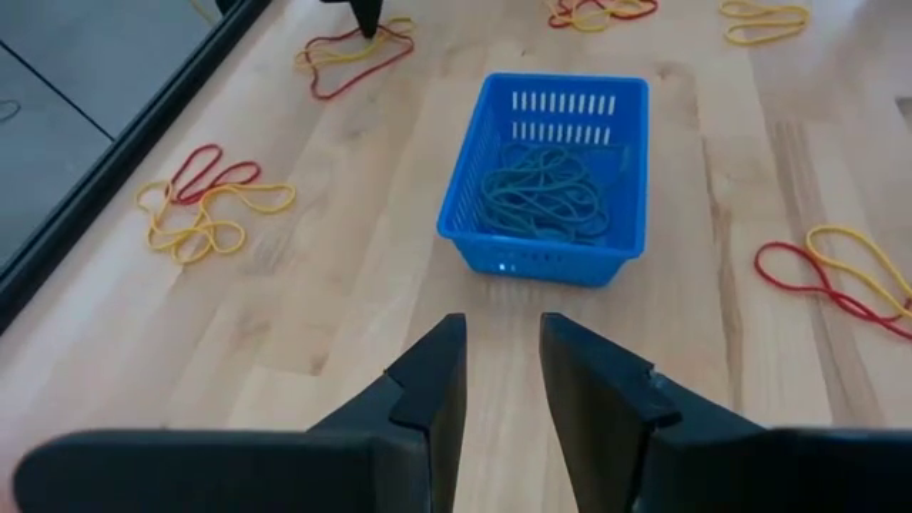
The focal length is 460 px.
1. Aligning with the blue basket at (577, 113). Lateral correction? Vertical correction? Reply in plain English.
You'd go 76 millimetres to the right and 42 millimetres up.
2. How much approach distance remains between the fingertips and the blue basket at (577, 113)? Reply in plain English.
261 millimetres in the pointing direction.
